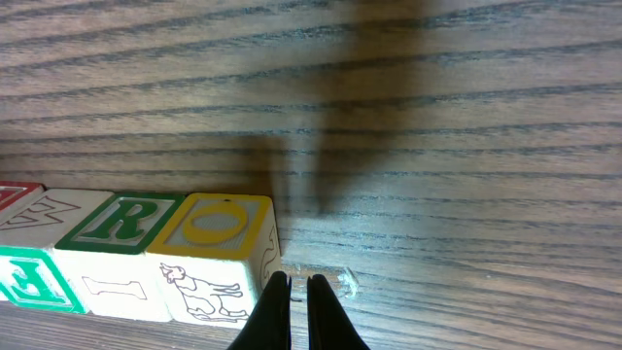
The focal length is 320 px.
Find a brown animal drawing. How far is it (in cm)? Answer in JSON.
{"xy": [204, 293], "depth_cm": 9.1}
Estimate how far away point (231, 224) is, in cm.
9.5
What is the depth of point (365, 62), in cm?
8.0
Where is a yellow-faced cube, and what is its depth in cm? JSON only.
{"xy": [212, 251], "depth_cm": 8.7}
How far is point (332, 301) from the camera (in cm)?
7.4
